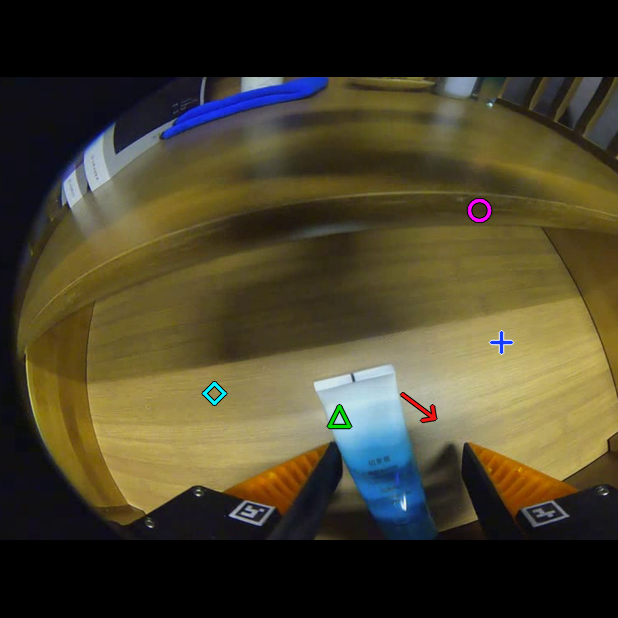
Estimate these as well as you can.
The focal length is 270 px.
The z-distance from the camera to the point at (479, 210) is 6 cm.
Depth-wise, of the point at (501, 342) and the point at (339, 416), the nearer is the point at (339, 416).
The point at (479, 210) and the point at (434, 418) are 13 cm apart.
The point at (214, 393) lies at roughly 17 cm from the camera.
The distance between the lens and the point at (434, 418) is 13 cm.
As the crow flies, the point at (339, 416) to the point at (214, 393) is 10 cm.
